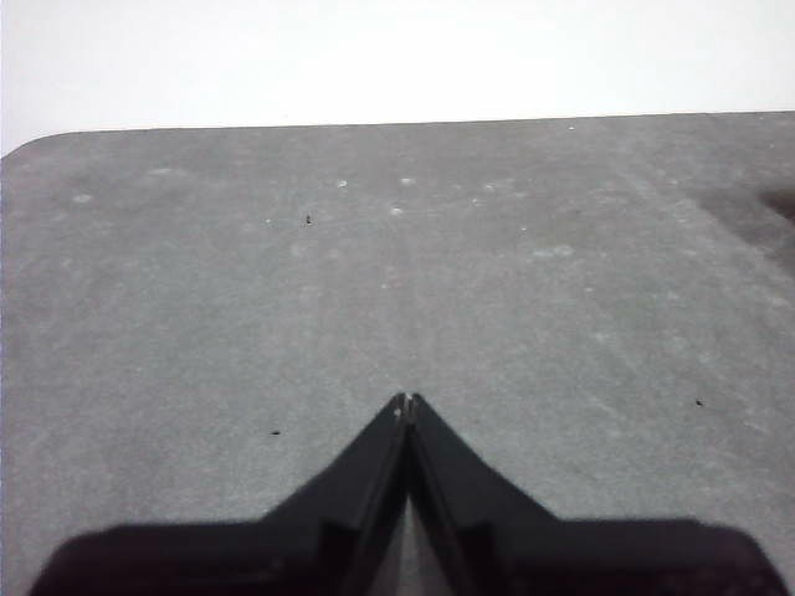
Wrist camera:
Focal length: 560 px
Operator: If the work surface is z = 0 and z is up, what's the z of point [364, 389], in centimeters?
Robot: Its height is 0.0 cm.
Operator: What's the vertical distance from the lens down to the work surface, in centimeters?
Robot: It's 20.9 cm up.
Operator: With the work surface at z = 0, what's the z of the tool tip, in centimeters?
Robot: The drop is 11.3 cm.
